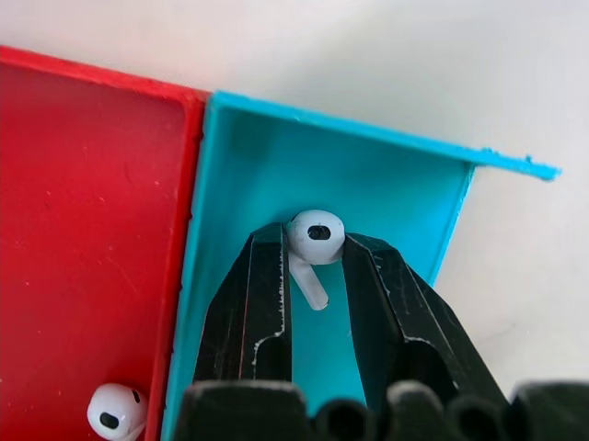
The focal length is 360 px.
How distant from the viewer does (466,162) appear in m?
0.099

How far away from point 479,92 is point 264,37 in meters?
0.060

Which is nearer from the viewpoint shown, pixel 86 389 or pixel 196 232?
pixel 196 232

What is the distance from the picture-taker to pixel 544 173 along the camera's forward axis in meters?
0.080

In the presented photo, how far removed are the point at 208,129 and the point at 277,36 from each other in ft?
0.116

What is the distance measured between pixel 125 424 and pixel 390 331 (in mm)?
88

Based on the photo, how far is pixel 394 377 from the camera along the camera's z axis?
0.062 m

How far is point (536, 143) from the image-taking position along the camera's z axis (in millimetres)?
103

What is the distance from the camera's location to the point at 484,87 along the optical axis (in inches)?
3.90

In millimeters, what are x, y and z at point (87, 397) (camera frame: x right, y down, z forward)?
(-64, 56, 114)

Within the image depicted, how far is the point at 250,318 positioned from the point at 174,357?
0.154 ft

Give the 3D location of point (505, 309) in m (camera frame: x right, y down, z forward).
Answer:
(0.070, 0.029, 0.117)

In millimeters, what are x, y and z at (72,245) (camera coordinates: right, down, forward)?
(-60, 7, 100)

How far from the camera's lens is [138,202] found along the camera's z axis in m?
0.095

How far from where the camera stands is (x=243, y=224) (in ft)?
0.333

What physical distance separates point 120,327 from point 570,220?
0.454 ft

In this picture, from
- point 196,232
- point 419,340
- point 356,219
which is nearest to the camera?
point 419,340

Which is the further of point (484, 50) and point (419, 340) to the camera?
point (484, 50)

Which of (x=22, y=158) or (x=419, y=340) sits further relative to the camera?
(x=22, y=158)

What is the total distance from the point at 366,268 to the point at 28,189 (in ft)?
0.292

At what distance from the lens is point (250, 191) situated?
0.099 metres

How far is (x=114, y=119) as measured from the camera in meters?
0.089

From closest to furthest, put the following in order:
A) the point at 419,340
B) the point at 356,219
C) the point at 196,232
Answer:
the point at 419,340 < the point at 196,232 < the point at 356,219
